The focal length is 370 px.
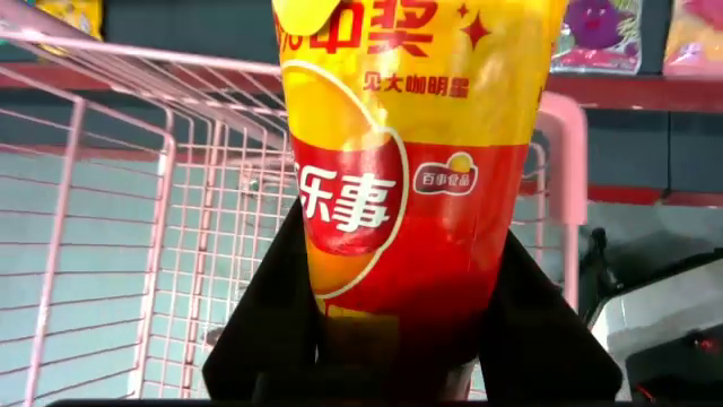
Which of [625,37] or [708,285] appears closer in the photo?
[625,37]

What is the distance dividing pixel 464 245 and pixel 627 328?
0.75m

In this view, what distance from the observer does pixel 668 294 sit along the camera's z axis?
62.1 centimetres

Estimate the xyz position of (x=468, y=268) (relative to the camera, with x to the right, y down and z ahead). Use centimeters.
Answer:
(1.8, 1.0, 6.2)

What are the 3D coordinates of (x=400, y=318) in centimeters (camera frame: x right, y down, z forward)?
(0.7, 2.0, 6.5)

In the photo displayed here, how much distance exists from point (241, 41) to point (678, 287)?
81.2 centimetres

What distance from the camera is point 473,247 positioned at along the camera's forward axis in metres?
0.06

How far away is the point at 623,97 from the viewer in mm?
410

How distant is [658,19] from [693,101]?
9.9cm

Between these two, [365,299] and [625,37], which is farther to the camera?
[625,37]

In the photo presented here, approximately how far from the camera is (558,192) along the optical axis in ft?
0.72

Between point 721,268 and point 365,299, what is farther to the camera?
point 721,268

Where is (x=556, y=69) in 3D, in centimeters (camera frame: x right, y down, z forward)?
(21.9, -15.6, 41.1)

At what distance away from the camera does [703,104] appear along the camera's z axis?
15.76 inches

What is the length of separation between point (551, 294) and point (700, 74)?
483 millimetres

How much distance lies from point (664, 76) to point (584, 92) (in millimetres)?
81

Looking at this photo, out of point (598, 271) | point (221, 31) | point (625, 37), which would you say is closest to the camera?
point (625, 37)

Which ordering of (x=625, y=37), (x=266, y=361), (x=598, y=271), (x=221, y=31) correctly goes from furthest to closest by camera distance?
1. (x=598, y=271)
2. (x=221, y=31)
3. (x=625, y=37)
4. (x=266, y=361)

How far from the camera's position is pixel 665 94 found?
1.317 ft

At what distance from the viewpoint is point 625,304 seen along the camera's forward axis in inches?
24.83

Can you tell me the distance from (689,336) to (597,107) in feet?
1.57

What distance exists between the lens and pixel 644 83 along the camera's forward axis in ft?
1.31

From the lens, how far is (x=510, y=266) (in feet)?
0.25
